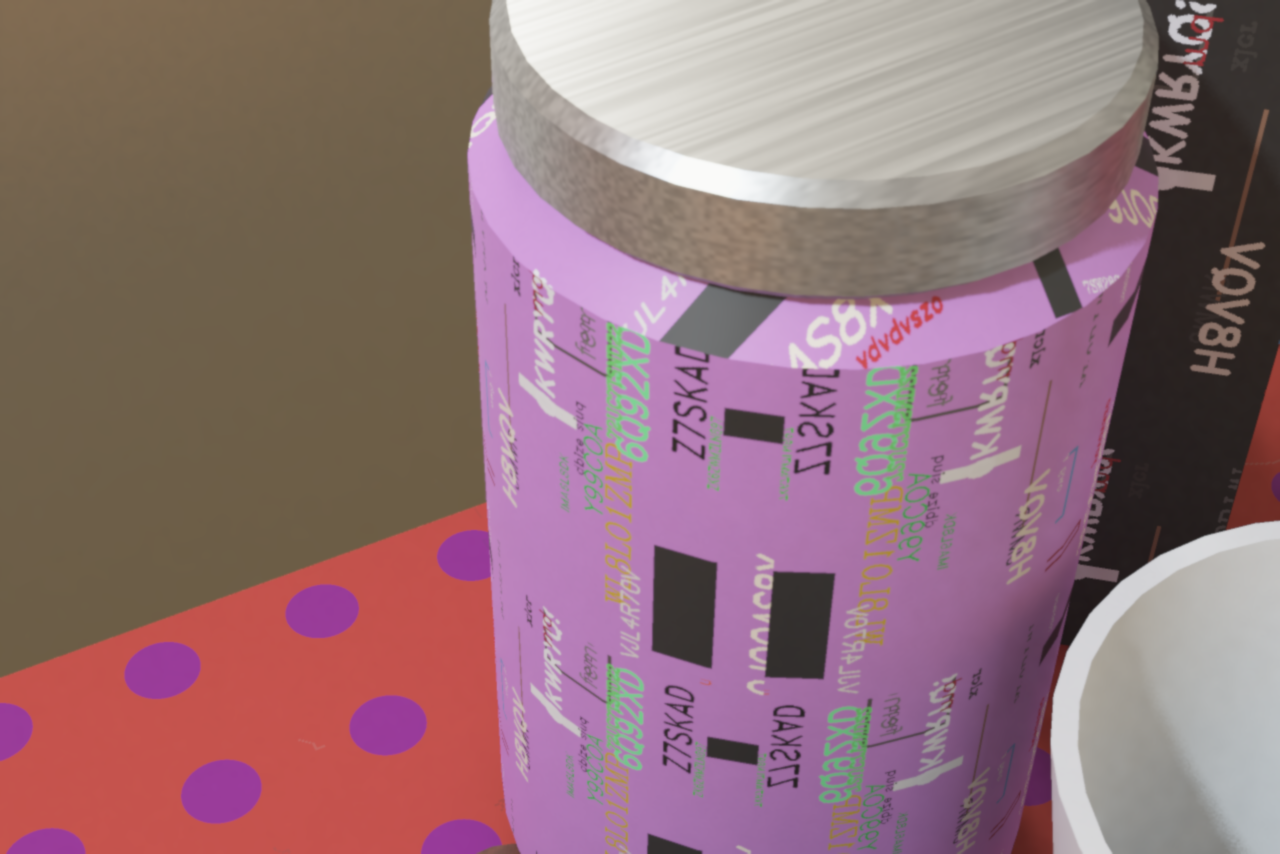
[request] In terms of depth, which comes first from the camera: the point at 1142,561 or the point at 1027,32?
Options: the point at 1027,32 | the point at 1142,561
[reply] the point at 1027,32
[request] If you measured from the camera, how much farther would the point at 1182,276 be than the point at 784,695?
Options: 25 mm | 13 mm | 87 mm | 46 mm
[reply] 46 mm
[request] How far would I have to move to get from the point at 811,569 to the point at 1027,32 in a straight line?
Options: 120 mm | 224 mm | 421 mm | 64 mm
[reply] 64 mm
